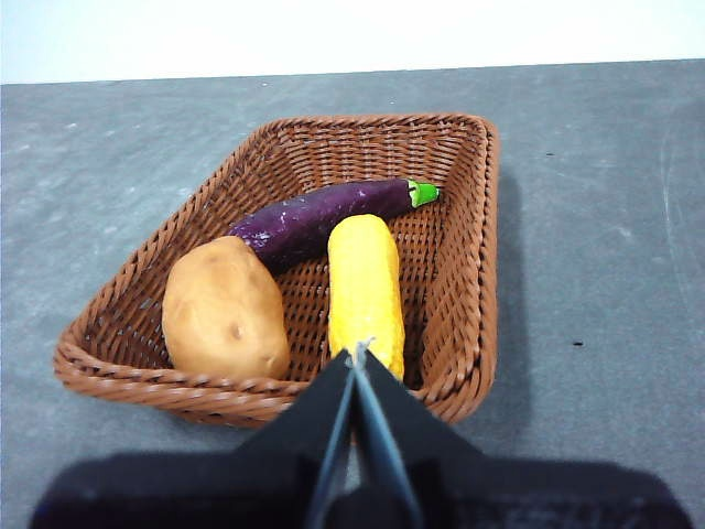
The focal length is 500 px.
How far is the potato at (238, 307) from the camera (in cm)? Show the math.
Actual size ≈ 5.5 cm
Opposite edges: (164, 309), (281, 306)
Size in the image = √((281 - 164)² + (309 - 306)²) = 117 px
Distance from the camera = focal length × actual size / size in the image = 500 × 5.5 / 117 = 23.5 cm
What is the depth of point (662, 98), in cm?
52.9
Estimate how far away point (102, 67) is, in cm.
78.3
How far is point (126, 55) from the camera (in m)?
0.764
